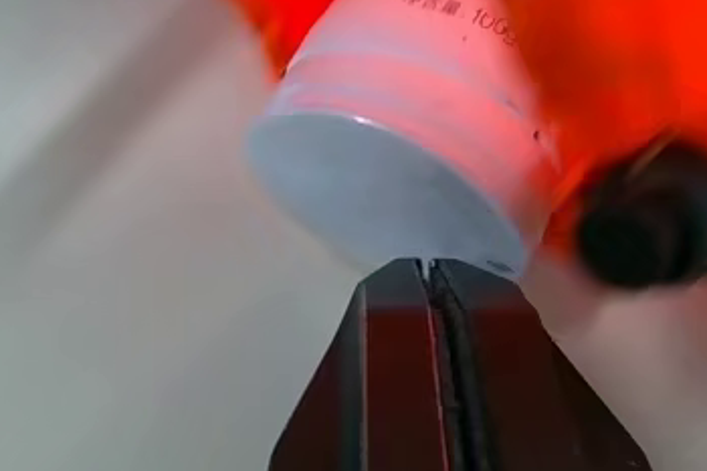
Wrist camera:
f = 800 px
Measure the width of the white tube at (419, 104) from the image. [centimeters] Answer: Looks like 4.0 centimetres.
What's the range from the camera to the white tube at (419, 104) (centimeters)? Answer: 9.8 centimetres, roughly.
